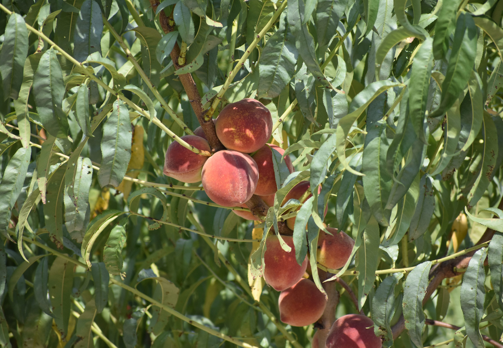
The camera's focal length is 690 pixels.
How far off is the peach at (x=244, y=125) from whoever took this picture?
=> About 90.4 centimetres
Determine the physical width of the peach at (x=244, y=125).
=> About 7.0 centimetres
the narrow lance-shaped leaf at (x=367, y=260), width
=> About 2.4 centimetres
Depth estimate for the narrow lance-shaped leaf at (x=367, y=260), please.
=> About 80.5 centimetres
